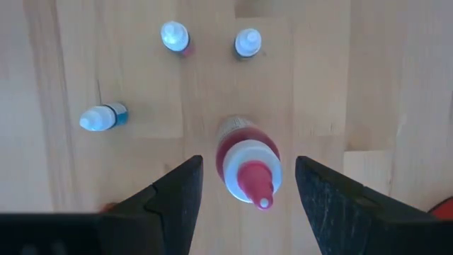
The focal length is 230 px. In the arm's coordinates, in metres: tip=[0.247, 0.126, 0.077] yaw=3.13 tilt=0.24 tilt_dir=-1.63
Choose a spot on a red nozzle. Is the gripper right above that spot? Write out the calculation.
Red nozzle: at (256, 180)
Spot straight below the gripper: (247, 165)
Offset right in the image ~ 0.002 m
Offset up in the image ~ -0.001 m
Image right, in the arm's axes = (cos(yaw), sin(yaw)) = (cos(3.13), sin(3.13)) = (-1.000, 0.012)
Image up, in the arm's axes = (-sin(yaw), cos(yaw)) = (-0.012, -1.000)
Move = offset right * image right + offset up * image up = 0.002 * (-1.000, 0.012) + (-0.001) * (-0.012, -1.000) = (-0.002, 0.001) m
Target = tip + move = (0.247, 0.126) + (-0.002, 0.001) = (0.245, 0.127) m
Length of the move = sqrt((-0.002)**2 + 0.001**2) = 0.002 m
Lined up (within 0.02 m)? 0.002 < 0.02, so yes
